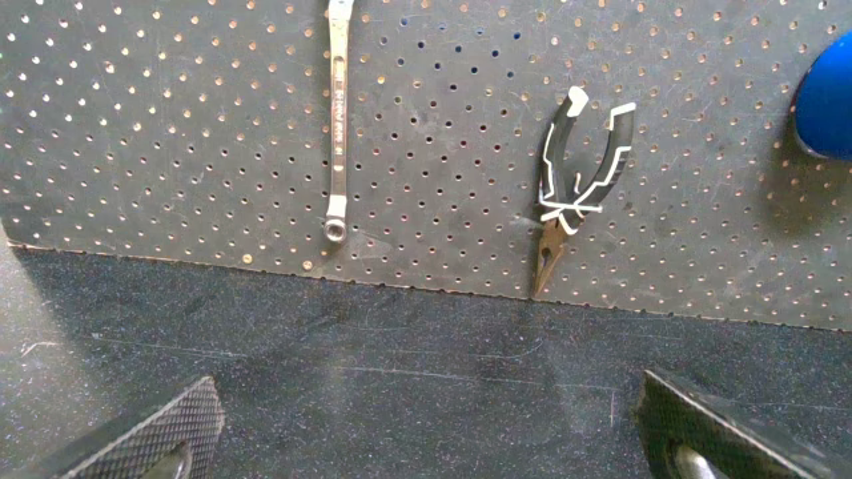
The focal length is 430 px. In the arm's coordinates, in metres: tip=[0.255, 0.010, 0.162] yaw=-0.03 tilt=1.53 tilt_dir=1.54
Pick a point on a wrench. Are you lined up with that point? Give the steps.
Wrench: pixel (336, 121)
Going straight down, the gripper lands: below the image
Offset right in the image ≈ -0.073 m
Offset up in the image ≈ 0.244 m
Image right, in the arm's axes = (cos(yaw), sin(yaw)) = (cos(-0.03), sin(-0.03)) = (1.000, -0.030)
Image up, in the arm's axes = (-sin(yaw), cos(yaw)) = (0.030, 1.000)
Move = offset right × image right + offset up × image up = -0.073 × (1.000, -0.030) + 0.244 × (0.030, 1.000) = (-0.066, 0.246) m
Target = tip + move = (0.255, 0.010) + (-0.066, 0.246) = (0.189, 0.256) m
Distance to move = √((-0.066)² + 0.246²) = 0.255 m
Lined up (within 0.02 m)? 0.255 ≥ 0.02, so no
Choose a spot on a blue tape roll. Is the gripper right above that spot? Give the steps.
Blue tape roll: pixel (828, 80)
Going straight down, the gripper lands: below the image
Offset right in the image ≈ 0.255 m
Offset up in the image ≈ 0.255 m
Image right, in the arm's axes = (cos(yaw), sin(yaw)) = (cos(-0.03), sin(-0.03)) = (1.000, -0.030)
Image up, in the arm's axes = (-sin(yaw), cos(yaw)) = (0.030, 1.000)
Move = offset right × image right + offset up × image up = 0.255 × (1.000, -0.030) + 0.255 × (0.030, 1.000) = (0.263, 0.247) m
Target = tip + move = (0.255, 0.010) + (0.263, 0.247) = (0.518, 0.257) m
Distance to move = √(0.263² + 0.247²) = 0.361 m
Lined up (within 0.02 m)? 0.361 ≥ 0.02, so no
